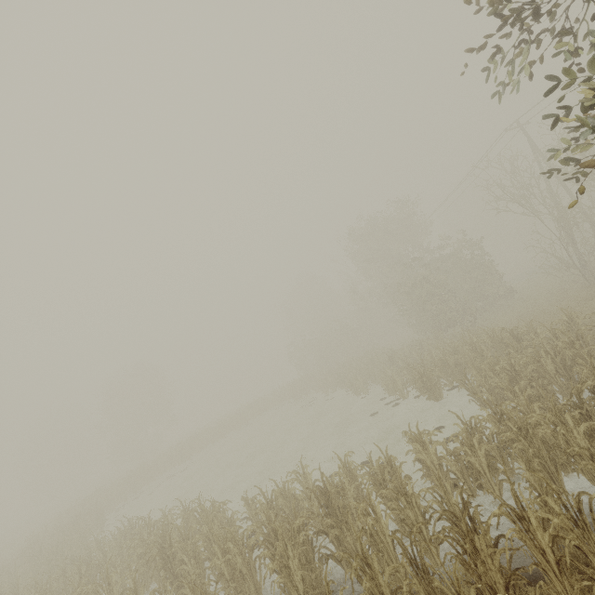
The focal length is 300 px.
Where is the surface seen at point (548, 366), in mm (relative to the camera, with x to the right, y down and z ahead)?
(7205, 1992, 8555)

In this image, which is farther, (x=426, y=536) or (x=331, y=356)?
(x=331, y=356)

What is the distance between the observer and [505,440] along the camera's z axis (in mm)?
6949

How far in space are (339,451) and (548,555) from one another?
38.3ft

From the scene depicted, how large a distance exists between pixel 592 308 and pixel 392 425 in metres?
10.5

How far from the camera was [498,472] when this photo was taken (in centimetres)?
640

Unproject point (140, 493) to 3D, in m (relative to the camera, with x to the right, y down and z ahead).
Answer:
(-13.65, 17.05, 25.92)

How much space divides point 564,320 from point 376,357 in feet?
48.3

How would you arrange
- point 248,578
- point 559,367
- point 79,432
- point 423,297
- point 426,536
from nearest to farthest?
point 426,536, point 248,578, point 559,367, point 423,297, point 79,432

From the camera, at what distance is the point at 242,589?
682cm

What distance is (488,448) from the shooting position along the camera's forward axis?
7.10 meters

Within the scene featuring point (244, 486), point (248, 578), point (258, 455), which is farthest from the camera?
point (258, 455)

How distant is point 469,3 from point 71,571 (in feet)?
63.3

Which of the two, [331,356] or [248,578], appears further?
[331,356]

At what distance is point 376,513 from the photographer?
18.8 ft

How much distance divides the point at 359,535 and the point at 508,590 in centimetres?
188

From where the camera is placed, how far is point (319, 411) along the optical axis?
24266mm

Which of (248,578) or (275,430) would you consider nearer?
(248,578)

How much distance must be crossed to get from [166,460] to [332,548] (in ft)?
92.0

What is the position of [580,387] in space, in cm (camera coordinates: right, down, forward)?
(553, 175, 581)
